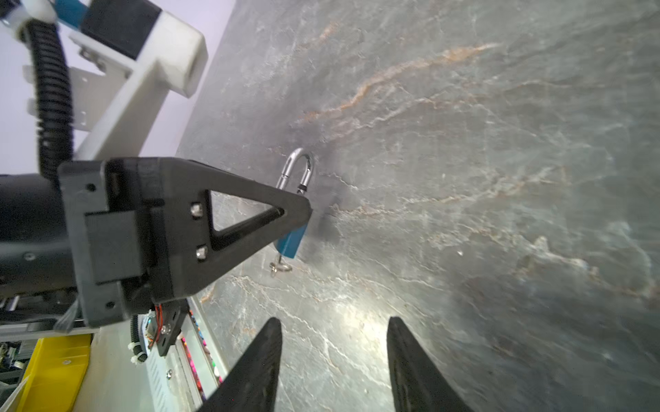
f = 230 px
Prompt: what is the distance from camera to pixel x=219, y=118 minus the distance to pixel x=268, y=366
a) 0.16 m
b) 0.33 m
Response: b) 0.33 m

Prompt: Next, the distance between the key seen at x=280, y=265 and pixel x=473, y=388.
a) 0.42 m
b) 0.15 m
c) 0.25 m
Response: b) 0.15 m

Prompt: How much is the distance from pixel x=268, y=366 to pixel x=110, y=126?
a) 0.06 m
b) 0.12 m
Response: b) 0.12 m

Prompt: Please tell me the depth of the key seen at x=280, y=265 as seen from the camera.
a) 0.21 m
b) 0.37 m
Response: a) 0.21 m

Prompt: the depth at pixel x=110, y=126?
a) 0.06 m
b) 0.11 m
Response: b) 0.11 m

Prompt: distance from camera to pixel x=333, y=180?
a) 0.13 m
b) 0.20 m
c) 0.09 m
Response: b) 0.20 m

Prompt: am i right that pixel x=473, y=388 is further from camera than pixel x=297, y=286
a) No
b) Yes
Response: a) No

